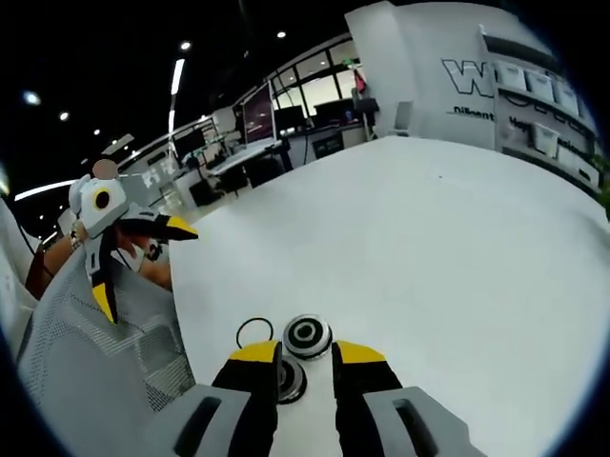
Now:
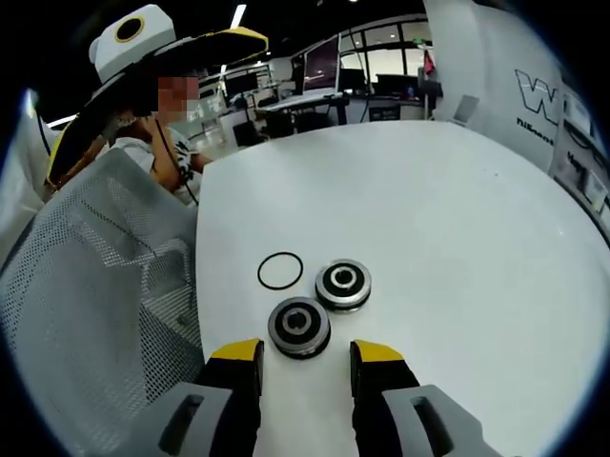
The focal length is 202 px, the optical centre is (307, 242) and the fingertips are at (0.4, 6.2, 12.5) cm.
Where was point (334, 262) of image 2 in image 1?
[295, 319]
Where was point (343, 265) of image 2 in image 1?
[303, 320]
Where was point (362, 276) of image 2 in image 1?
[320, 326]
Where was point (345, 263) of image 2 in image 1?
[304, 318]
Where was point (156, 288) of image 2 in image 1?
[152, 363]
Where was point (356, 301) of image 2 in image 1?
[321, 347]
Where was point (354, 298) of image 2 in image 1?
[318, 345]
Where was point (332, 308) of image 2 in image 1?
[302, 358]
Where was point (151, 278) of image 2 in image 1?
[144, 355]
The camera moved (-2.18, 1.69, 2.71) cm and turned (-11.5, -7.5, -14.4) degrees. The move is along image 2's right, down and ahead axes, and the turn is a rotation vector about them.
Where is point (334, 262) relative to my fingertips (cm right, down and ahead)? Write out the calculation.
Same point in image 1: (295, 319)
Lens distortion: small
With the camera's turn undone = (295, 319) rotated by (11.5, 7.5, 14.4) degrees = (308, 274)
Shift in x = 308 − 334 = -26 px
Pixels from centre = 308 − 307 = 1 px
Depth = (focal length × move right − pixels from centre × move ahead) / shift = (202 × (-2.18) − 1 × 2.71) / (-26) = (-440.36 − 2.71) / (-26) = -443.07 / (-26) = 17.0 cm
Right of the camera = (x − centre x) × depth / focal length = (334 − 307) × 17.0 / 202 = 2.3 cm
Down from the camera = (y − centre y) × depth / focal length = (262 − 242) × 17.0 / 202 = 1.7 cm
Offset = (right, down, depth) − fingertips = (2.3, 1.7, 17.0) − (0.4, 6.2, 12.5) = (1.9, -4.5, 4.5) cm
Would closing now pinch that exact spot? no
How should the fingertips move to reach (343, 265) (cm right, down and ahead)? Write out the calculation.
Same point in image 1: (303, 320)
Lens distortion: small
With the camera's turn undone = (303, 320) rotated by (11.5, 7.5, 14.4) degrees = (315, 277)
Shift in x = 315 − 343 = -28 px
Pixels from centre = 315 − 307 = 8 px
Depth = (focal length × move right − pixels from centre × move ahead) / shift = (202 × (-2.18) − 8 × 2.71) / (-28) = (-440.36 − 21.68) / (-28) = -462.04 / (-28) = 16.5 cm
Right of the camera = (x − centre x) × depth / focal length = (343 − 307) × 16.5 / 202 = 2.9 cm
Down from the camera = (y − centre y) × depth / focal length = (265 − 242) × 16.5 / 202 = 1.9 cm
Offset = (right, down, depth) − fingertips = (2.9, 1.9, 16.5) − (0.4, 6.2, 12.5) = (2.5, -4.3, 4.0) cm
Would closing now pinch that exact spot? no
